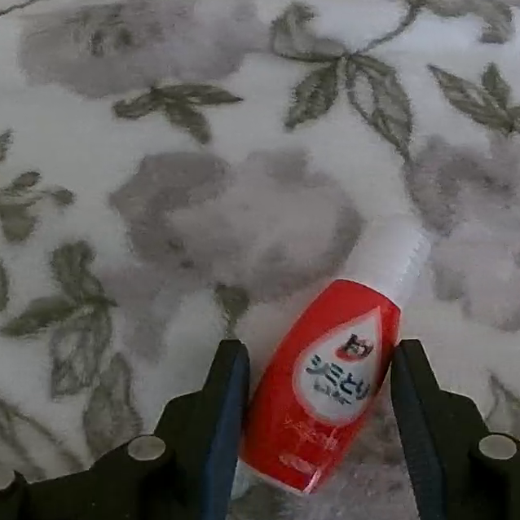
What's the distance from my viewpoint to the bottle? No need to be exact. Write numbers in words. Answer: Eleven centimetres
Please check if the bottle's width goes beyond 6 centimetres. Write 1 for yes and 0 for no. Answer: 0
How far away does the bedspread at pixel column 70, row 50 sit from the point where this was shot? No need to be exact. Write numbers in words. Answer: Fourteen centimetres
